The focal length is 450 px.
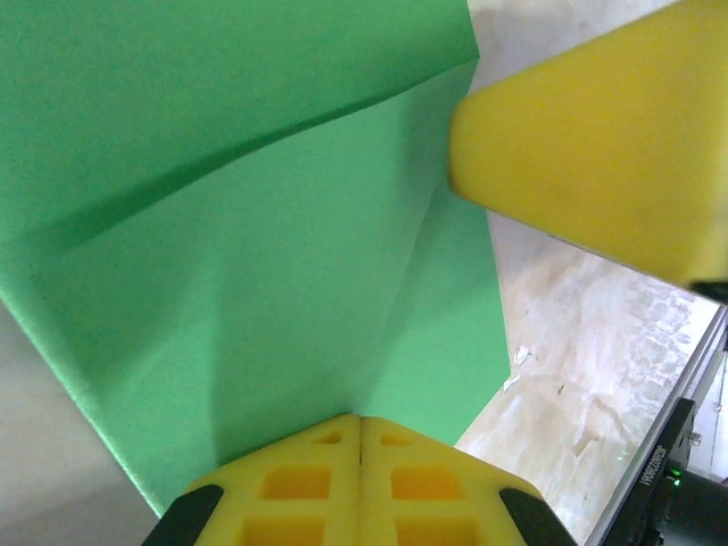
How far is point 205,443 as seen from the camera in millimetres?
70

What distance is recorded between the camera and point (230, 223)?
66 mm

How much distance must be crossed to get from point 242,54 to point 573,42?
0.398 ft

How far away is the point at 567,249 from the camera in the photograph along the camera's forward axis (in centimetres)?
16.0

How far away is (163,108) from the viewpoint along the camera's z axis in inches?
2.30

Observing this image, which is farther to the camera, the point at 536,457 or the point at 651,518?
the point at 651,518

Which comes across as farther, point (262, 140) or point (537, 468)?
point (537, 468)

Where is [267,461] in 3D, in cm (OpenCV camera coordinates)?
(-1.4, 3.0, 7.2)

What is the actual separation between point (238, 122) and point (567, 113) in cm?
4.5

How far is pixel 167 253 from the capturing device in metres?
0.060

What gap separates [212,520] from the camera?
0.185 feet

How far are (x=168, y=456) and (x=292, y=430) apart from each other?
2.3cm

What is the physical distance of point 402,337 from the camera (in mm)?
99

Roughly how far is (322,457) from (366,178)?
0.162 feet

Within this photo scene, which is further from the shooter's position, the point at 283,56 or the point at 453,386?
the point at 453,386

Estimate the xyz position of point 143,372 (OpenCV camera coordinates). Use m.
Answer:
(-0.029, 0.013, 0.061)

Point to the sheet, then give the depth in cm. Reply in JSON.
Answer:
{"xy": [262, 263], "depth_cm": 7.1}

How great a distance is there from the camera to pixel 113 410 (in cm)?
6.0
